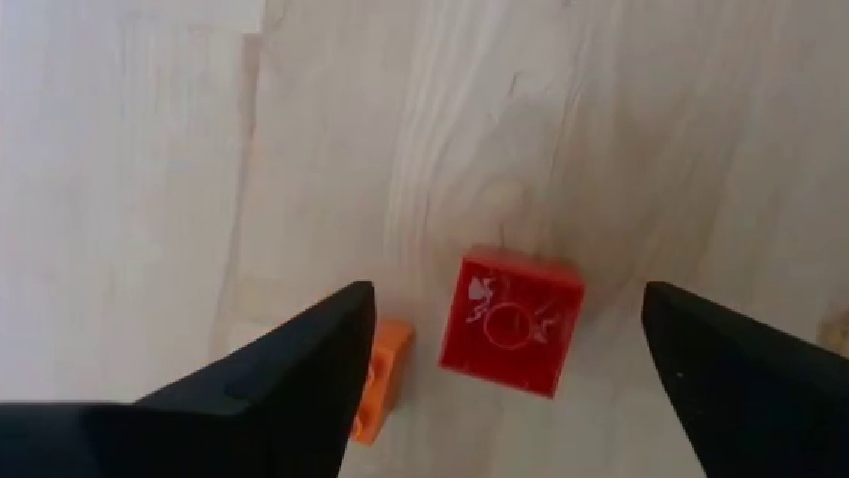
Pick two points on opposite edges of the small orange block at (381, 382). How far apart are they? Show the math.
Actual span ≈ 3.4 cm
Opposite edges: (366, 444), (397, 321)
Span in the image = √((397 − 366)² + (444 − 321)²) = 127 px
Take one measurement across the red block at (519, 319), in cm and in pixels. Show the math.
Actual span ≈ 3.0 cm
Opposite edges: (453, 301), (571, 334)
Span in the image = √((571 − 453)² + (334 − 301)²) = 123 px
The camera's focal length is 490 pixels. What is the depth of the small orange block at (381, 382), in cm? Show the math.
Depth = focal length × actual span ÷ span in the image = 490 × 3.4 ÷ 127 = 13.1 cm
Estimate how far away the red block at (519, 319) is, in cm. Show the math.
Depth = focal length × actual span ÷ span in the image = 490 × 3.0 ÷ 123 = 12.0 cm
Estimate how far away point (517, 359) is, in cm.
12.0
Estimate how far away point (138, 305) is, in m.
0.155
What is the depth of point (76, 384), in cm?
16.1
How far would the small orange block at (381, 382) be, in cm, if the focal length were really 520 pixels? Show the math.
Depth = focal length × actual span ÷ span in the image = 520 × 3.4 ÷ 127 = 13.9 cm
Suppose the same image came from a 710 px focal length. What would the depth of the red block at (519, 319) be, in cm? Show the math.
Depth = focal length × actual span ÷ span in the image = 710 × 3.0 ÷ 123 = 17.3 cm
